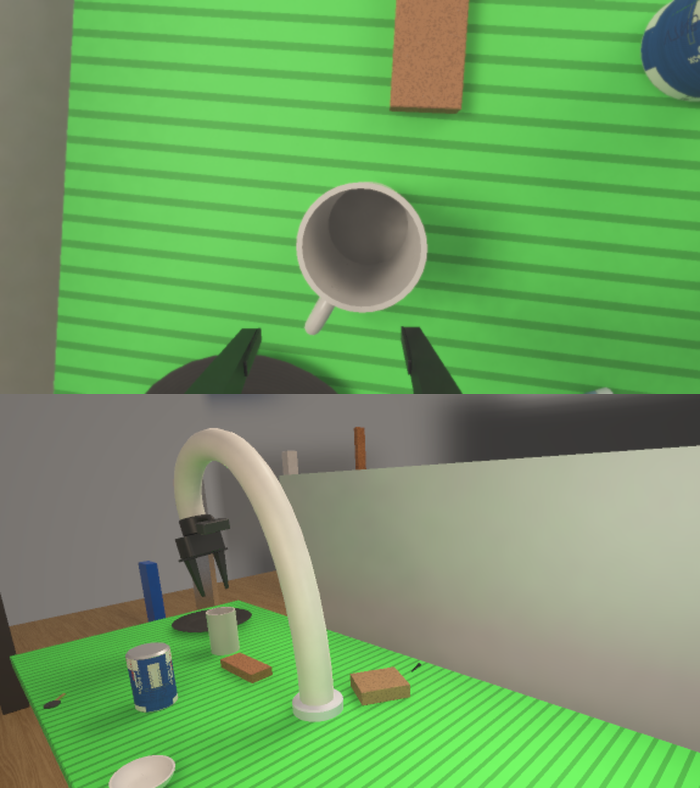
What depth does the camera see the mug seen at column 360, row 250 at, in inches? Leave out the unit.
11.4
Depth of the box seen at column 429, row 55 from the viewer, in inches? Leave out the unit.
10.3
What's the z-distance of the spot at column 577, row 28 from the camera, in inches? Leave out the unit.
10.7
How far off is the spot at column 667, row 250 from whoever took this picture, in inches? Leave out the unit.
10.8
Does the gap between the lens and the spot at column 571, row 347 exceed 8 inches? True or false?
True
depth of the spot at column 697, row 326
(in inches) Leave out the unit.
10.8
